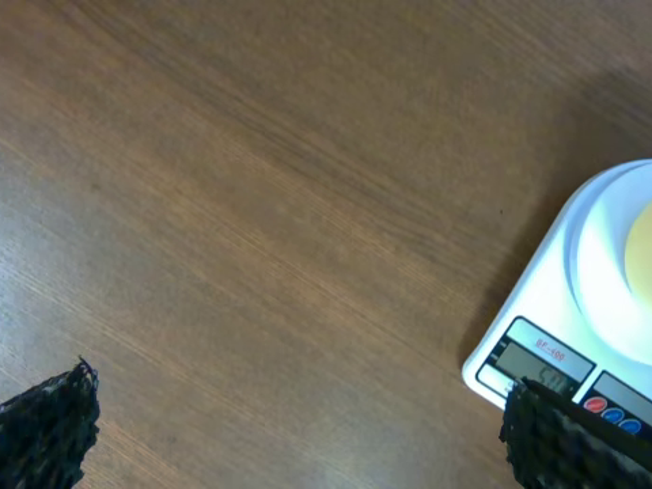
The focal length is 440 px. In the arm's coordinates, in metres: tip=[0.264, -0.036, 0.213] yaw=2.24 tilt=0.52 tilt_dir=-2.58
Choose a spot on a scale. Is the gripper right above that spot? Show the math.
Scale: at (553, 326)
Spot straight below the gripper: (287, 311)
Error right in the image ≈ 0.185 m
Error up in the image ≈ -0.008 m
Image right, in the arm's axes = (cos(yaw), sin(yaw)) = (cos(2.24), sin(2.24)) = (-0.620, 0.784)
Image up, in the arm's axes = (-sin(yaw), cos(yaw)) = (-0.784, -0.620)
Move = error right × image right + error up × image up = 0.185 × (-0.620, 0.784) + (-0.008) × (-0.784, -0.620) = (-0.108, 0.150) m
New position = tip + move = (0.264, -0.036) + (-0.108, 0.150) = (0.156, 0.114) m
Length of the move = √((-0.108)² + 0.150²) = 0.185 m
Lined up (within 0.02 m)? 0.185 ≥ 0.02, so no
